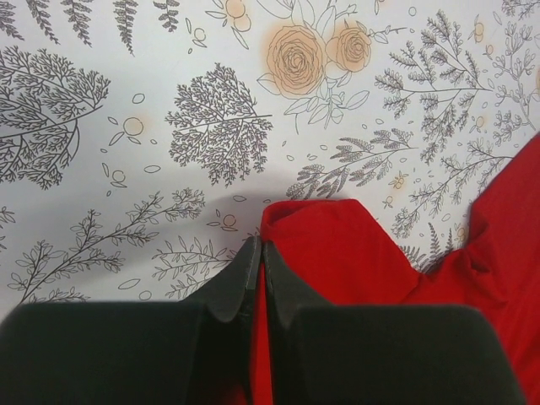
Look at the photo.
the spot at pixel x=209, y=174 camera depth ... 18 centimeters.
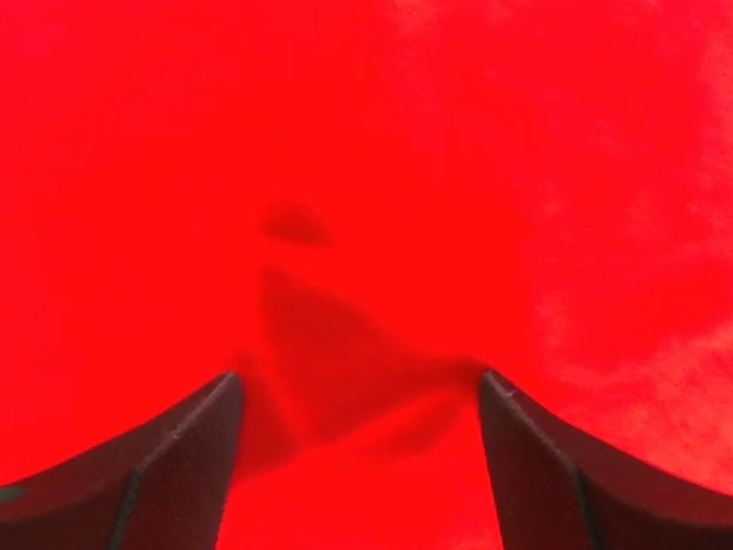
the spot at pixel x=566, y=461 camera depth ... 9 centimeters.
